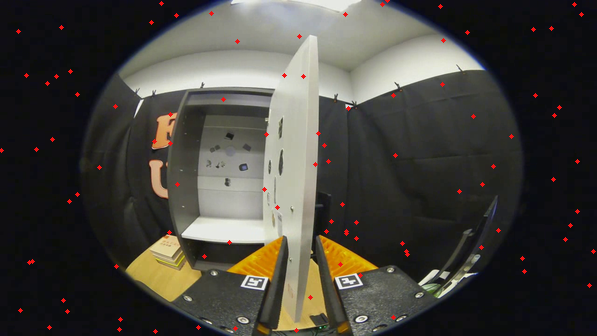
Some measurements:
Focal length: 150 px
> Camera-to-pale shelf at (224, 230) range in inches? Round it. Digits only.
19
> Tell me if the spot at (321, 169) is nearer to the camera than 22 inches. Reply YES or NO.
NO.
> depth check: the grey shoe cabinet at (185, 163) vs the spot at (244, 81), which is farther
spot at (244, 81)
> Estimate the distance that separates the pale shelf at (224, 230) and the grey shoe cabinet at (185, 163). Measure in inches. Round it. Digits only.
13
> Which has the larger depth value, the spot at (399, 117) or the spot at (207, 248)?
spot at (399, 117)
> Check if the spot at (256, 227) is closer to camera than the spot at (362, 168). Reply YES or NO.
YES.
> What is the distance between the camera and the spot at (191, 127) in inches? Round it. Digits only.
19
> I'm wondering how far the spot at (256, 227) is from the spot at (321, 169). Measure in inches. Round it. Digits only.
24
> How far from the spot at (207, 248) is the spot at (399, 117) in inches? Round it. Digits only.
51
